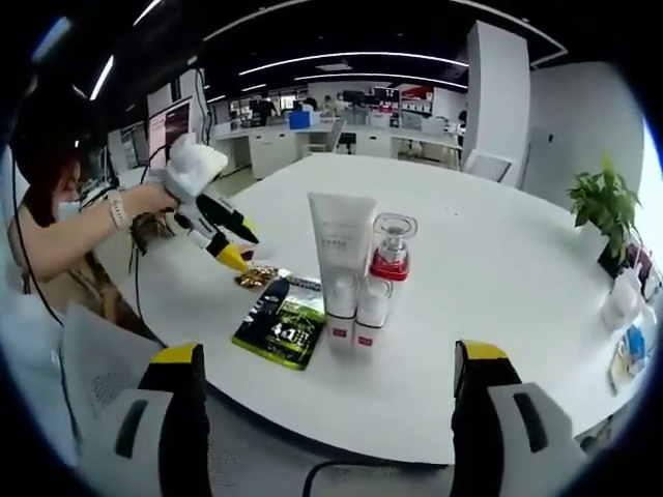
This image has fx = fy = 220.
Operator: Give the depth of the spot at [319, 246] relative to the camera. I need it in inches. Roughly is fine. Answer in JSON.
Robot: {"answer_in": 8}
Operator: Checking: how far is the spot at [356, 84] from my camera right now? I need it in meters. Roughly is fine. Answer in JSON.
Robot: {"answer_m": 4.12}
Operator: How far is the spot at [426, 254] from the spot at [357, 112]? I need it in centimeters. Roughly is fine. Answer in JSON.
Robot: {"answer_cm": 368}
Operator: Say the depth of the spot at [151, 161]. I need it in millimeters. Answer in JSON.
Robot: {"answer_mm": 570}
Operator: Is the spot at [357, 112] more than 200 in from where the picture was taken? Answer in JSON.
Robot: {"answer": false}
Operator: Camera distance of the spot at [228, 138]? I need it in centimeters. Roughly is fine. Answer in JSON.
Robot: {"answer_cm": 287}
